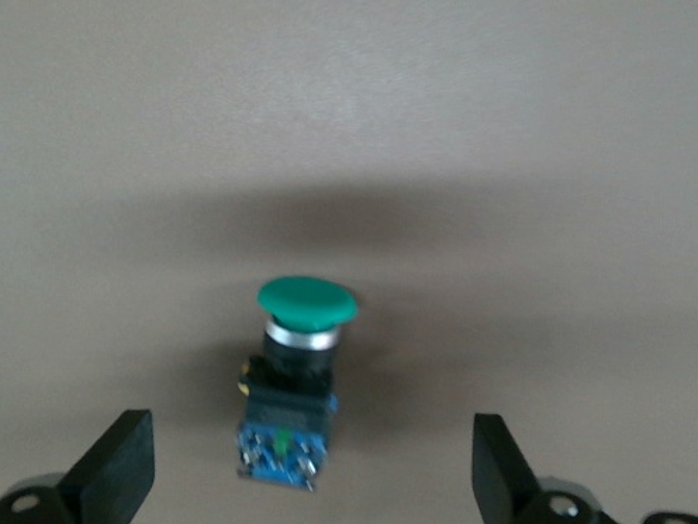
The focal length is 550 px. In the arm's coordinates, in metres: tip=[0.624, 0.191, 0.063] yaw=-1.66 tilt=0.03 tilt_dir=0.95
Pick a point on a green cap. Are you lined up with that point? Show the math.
Green cap: pixel (304, 304)
Going straight down, the gripper lands at: (328, 370)
Offset right in the image ≈ -0.008 m
Offset up in the image ≈ 0.027 m
Image right, in the arm's axes = (cos(yaw), sin(yaw)) = (cos(-1.66), sin(-1.66)) = (-0.089, -0.996)
Image up, in the arm's axes = (-sin(yaw), cos(yaw)) = (0.996, -0.089)
Move = offset right × image right + offset up × image up = -0.008 × (-0.089, -0.996) + 0.027 × (0.996, -0.089) = (0.028, 0.006) m
Target = tip + move = (0.624, 0.191) + (0.028, 0.006) = (0.652, 0.197) m
Length of the move = √(0.028² + 0.006²) = 0.029 m
Lined up (within 0.02 m)? 0.029 ≥ 0.02, so no
